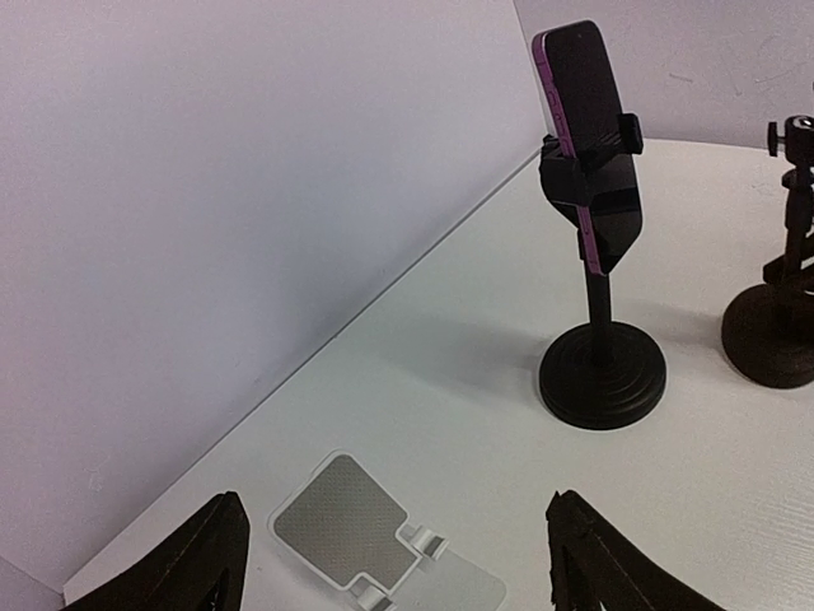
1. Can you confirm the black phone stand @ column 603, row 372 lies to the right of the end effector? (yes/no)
yes
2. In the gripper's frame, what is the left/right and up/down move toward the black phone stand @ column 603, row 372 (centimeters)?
Move the gripper 17.1cm right and 10.6cm down.
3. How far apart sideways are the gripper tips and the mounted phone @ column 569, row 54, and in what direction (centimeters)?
Estimate: 9.1cm right.
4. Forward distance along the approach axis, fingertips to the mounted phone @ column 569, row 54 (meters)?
It's 0.164m.
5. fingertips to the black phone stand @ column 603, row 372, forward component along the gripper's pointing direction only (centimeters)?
20.6cm forward.
